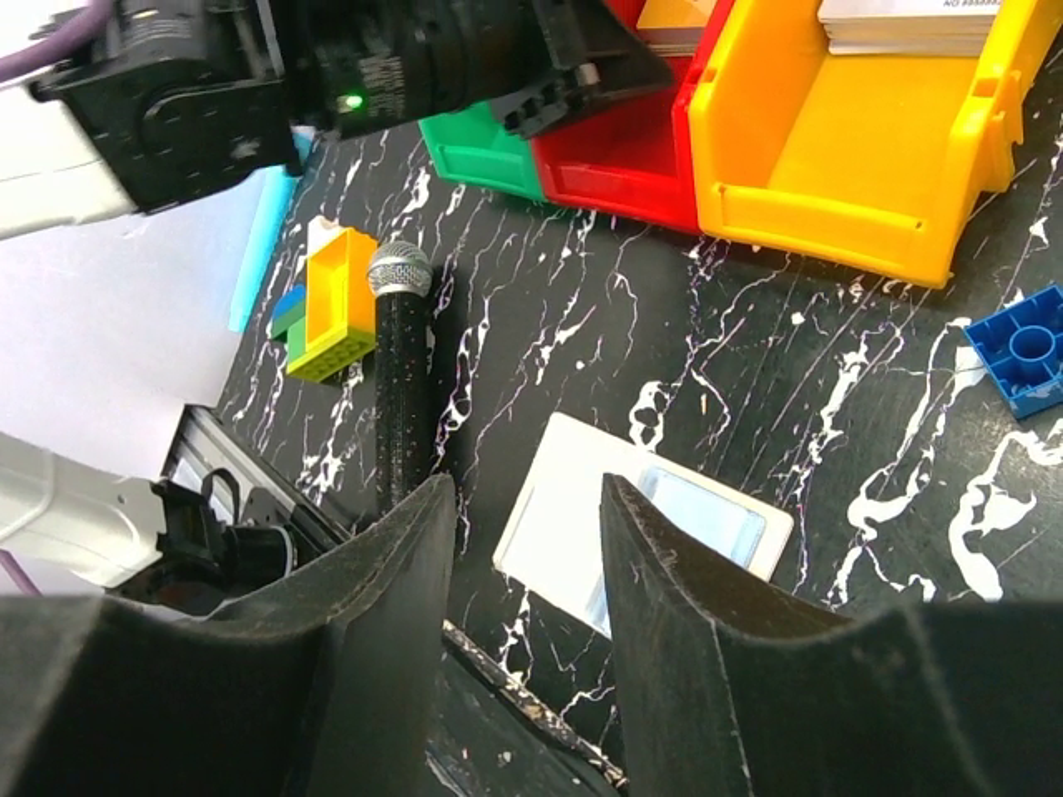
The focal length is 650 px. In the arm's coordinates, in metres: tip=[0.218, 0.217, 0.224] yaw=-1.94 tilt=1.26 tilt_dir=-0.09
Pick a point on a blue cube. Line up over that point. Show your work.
Blue cube: at (1017, 341)
Going straight down, the gripper lands at: (820, 546)
Gap right in the image ≈ 0.091 m
Gap up in the image ≈ 0.066 m
Image right, in the arm's axes = (cos(yaw), sin(yaw)) = (cos(-1.94), sin(-1.94)) = (-0.361, -0.933)
Image up, in the arm's axes = (-sin(yaw), cos(yaw)) = (0.933, -0.361)
Move = gap right * image right + gap up * image up = 0.091 * (-0.361, -0.933) + 0.066 * (0.933, -0.361) = (0.029, -0.109) m
New position = tip + move = (0.218, 0.217) + (0.029, -0.109) = (0.247, 0.108) m
Length of the move = sqrt(0.029^2 + (-0.109)^2) = 0.113 m
Lined up already (within 0.02 m)? 0.113 >= 0.02, so no
